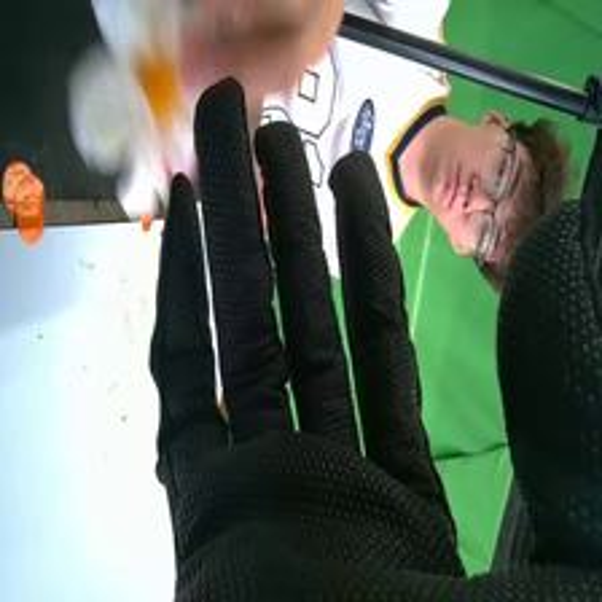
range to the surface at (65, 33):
0.140 metres.
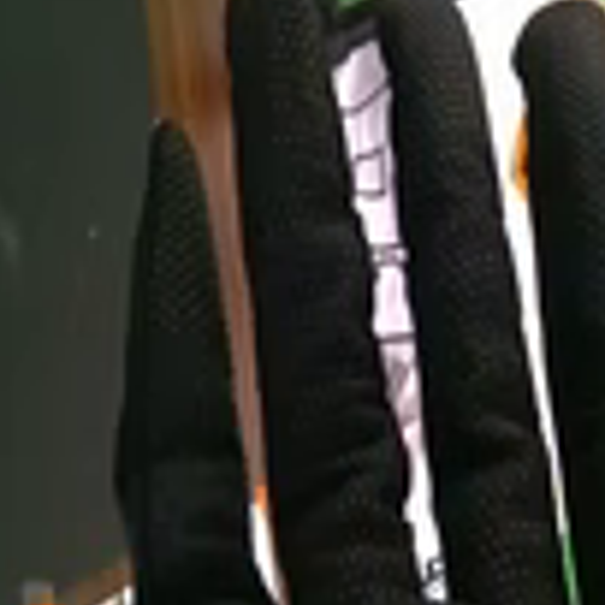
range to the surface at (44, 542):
0.280 metres.
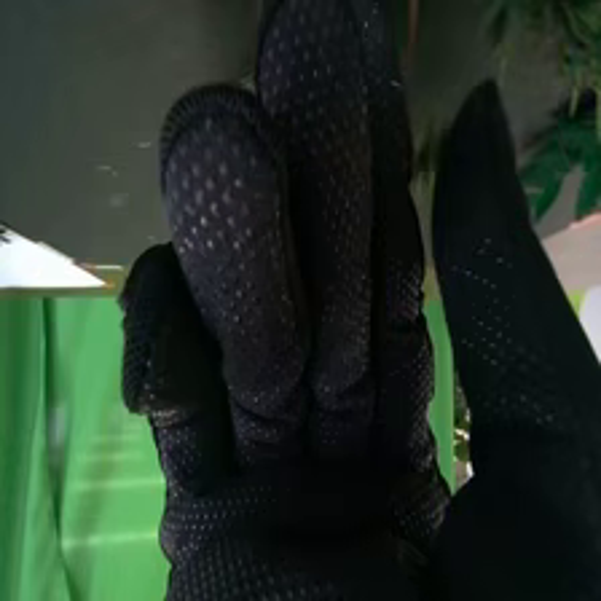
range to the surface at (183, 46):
0.105 metres.
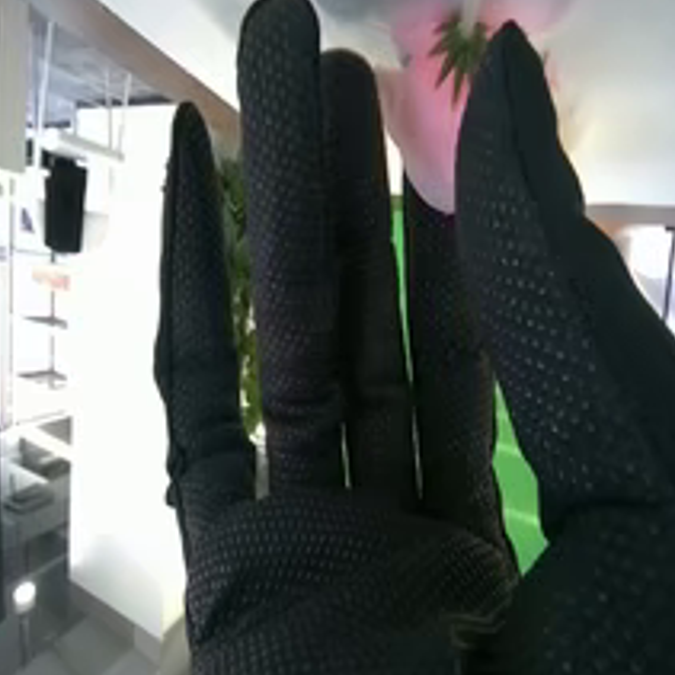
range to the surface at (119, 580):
2.758 metres.
